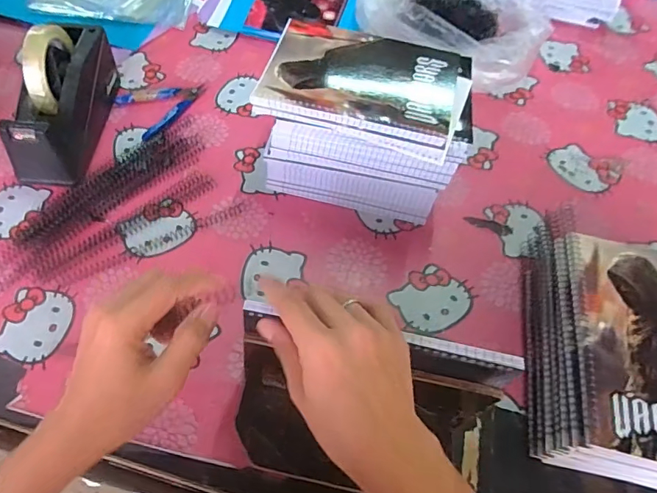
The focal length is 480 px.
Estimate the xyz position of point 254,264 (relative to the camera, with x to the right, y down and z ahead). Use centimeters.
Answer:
(-8.6, 2.1, 54.5)

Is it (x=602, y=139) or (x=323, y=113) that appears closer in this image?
(x=323, y=113)

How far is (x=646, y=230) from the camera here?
2.065 ft

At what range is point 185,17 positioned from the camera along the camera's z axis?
0.787m

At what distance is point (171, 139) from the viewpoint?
2.047ft

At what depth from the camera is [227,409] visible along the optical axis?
0.456 metres

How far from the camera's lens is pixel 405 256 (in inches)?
22.50

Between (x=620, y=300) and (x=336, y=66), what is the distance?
361mm

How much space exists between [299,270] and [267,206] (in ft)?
0.324

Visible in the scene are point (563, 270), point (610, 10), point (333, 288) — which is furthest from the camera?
point (610, 10)

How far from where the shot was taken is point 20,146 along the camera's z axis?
507mm

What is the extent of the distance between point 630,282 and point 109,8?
2.698ft

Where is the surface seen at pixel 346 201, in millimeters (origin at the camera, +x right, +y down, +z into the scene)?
(20, -55, 597)

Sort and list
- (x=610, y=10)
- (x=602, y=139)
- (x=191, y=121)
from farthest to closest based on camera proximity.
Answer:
1. (x=610, y=10)
2. (x=602, y=139)
3. (x=191, y=121)

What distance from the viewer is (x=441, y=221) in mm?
604

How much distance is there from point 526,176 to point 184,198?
0.446m

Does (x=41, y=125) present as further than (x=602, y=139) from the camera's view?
No

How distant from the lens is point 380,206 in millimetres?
591

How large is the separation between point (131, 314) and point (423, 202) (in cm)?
37.9

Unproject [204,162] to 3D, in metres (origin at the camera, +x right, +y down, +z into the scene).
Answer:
(-0.162, -0.110, 0.614)

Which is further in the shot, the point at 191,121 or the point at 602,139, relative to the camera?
the point at 602,139

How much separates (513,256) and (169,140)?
45.3 centimetres

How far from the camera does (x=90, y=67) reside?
1.912ft
